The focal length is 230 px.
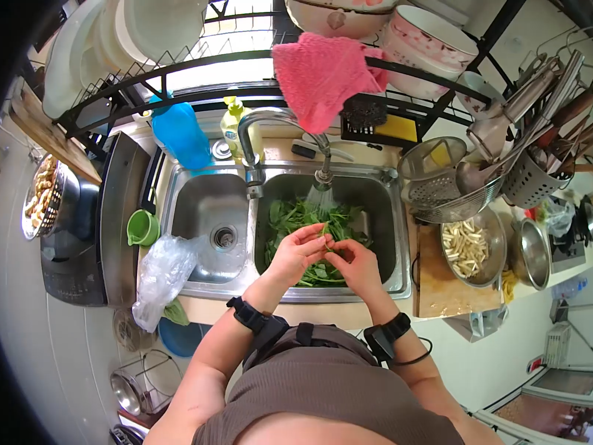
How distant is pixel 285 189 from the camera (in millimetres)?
828

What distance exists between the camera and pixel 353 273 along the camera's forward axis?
39.6 centimetres

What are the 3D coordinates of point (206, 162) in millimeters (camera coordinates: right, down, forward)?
(-288, -186, 665)

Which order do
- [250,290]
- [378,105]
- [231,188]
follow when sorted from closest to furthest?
[250,290] → [378,105] → [231,188]

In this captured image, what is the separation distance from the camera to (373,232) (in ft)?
2.537

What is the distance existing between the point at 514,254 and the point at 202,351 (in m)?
1.013

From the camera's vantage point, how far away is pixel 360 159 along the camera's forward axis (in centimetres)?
69.2

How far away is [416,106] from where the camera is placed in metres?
0.479

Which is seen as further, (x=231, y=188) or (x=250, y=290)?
(x=231, y=188)

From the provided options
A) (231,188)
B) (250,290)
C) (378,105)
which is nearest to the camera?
(250,290)

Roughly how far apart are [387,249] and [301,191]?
1.237 feet

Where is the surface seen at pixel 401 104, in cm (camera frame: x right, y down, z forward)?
(25.5, -30.5, 47.8)

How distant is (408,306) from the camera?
567 mm

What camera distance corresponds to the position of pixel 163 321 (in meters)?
1.094

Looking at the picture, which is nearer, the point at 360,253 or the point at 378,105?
the point at 360,253

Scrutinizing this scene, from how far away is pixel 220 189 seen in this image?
777 millimetres

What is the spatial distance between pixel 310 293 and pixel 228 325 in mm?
270

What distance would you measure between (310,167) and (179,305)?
1.883ft

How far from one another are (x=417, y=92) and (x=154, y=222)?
71.1 centimetres

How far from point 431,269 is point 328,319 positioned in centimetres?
34.2

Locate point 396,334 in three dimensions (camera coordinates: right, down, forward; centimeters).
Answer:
(16.8, 19.7, 33.7)

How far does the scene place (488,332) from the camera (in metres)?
0.611

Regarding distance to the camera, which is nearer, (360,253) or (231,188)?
(360,253)
